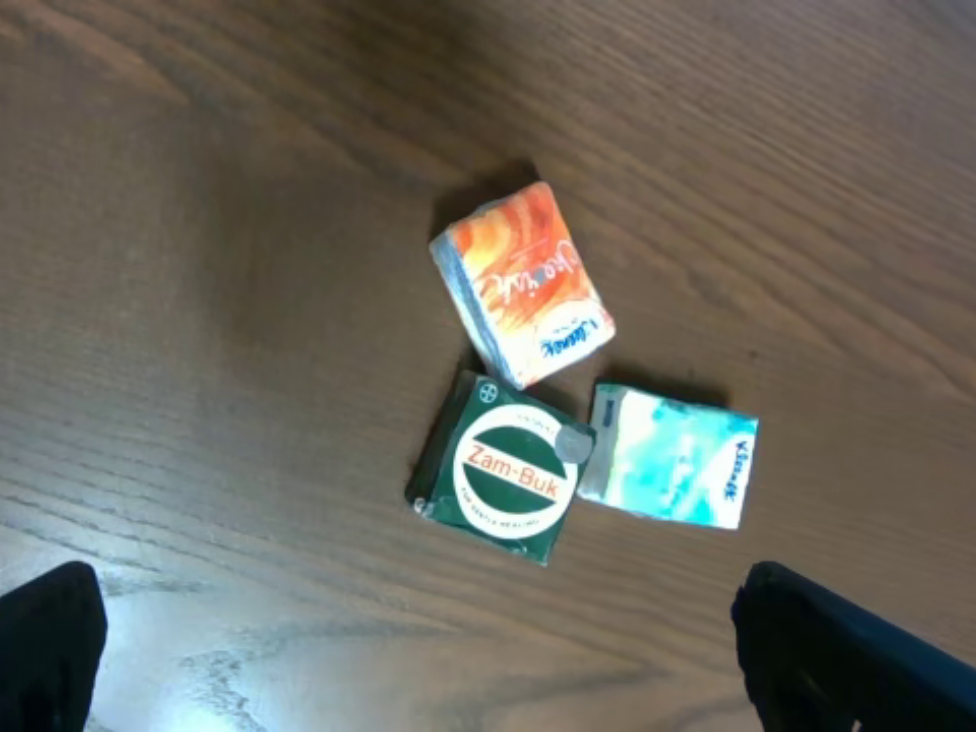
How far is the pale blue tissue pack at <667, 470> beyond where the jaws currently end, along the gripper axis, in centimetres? The pale blue tissue pack at <667, 470> is 16.8 centimetres ahead.
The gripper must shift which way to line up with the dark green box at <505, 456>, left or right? Right.
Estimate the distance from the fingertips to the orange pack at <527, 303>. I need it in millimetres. Close to 189 millimetres.
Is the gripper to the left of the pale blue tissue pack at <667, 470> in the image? yes
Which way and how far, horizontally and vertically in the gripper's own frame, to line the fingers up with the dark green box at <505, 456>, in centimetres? The sideways and vertical offset from the gripper's axis to the dark green box at <505, 456> is 3.8 centimetres to the right and 8.1 centimetres down.
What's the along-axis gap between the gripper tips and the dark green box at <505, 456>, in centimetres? Roughly 15.8 centimetres.
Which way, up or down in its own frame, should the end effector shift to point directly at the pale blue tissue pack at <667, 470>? To aim directly at the pale blue tissue pack at <667, 470>, the end effector must shift, in its own frame, down.
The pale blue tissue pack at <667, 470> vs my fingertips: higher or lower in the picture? The pale blue tissue pack at <667, 470> is higher in the picture.
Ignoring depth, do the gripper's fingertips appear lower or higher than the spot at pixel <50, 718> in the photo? The gripper's fingertips are higher in the photo.
